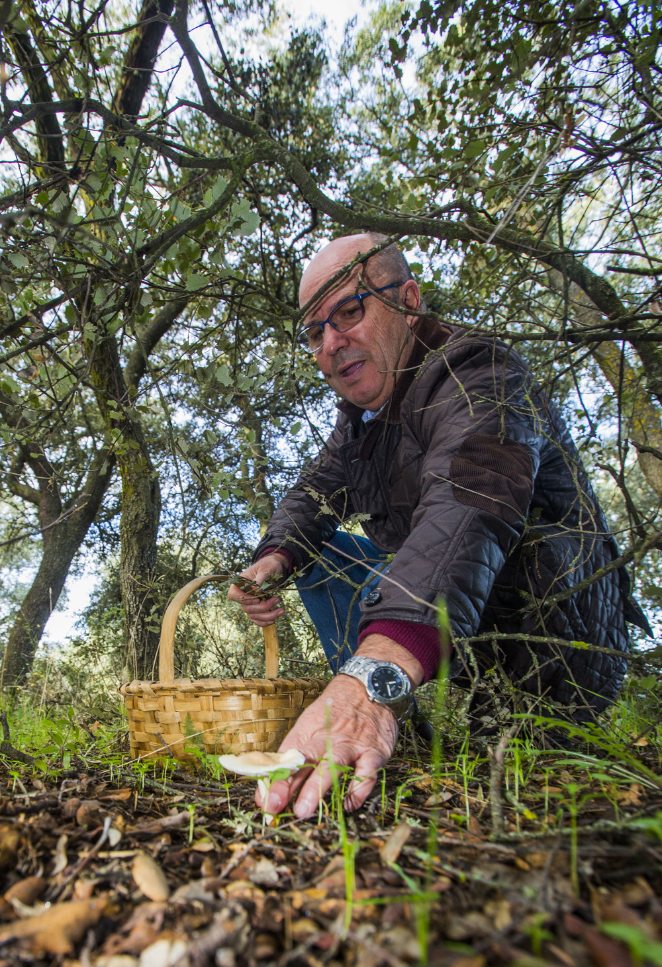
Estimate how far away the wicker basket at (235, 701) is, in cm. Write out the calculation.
Opposite edges: (120, 687), (324, 685)
True size ≈ 24.5 cm
Apparent size = sqrt((324 - 120)^2 + (687 - 685)^2) = 204 px
Focal length ≈ 530 px
Depth = focal length * true size / apparent size = 530 * 24.5 / 204 = 63.7 cm
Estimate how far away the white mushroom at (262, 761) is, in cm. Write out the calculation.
Opposite edges: (219, 763), (305, 758)
True size ≈ 6.6 cm
Apparent size = sqrt((305 - 219)^2 + (763 - 758)^2) = 86 px
Depth = focal length * true size / apparent size = 530 * 6.6 / 86 = 40.7 cm
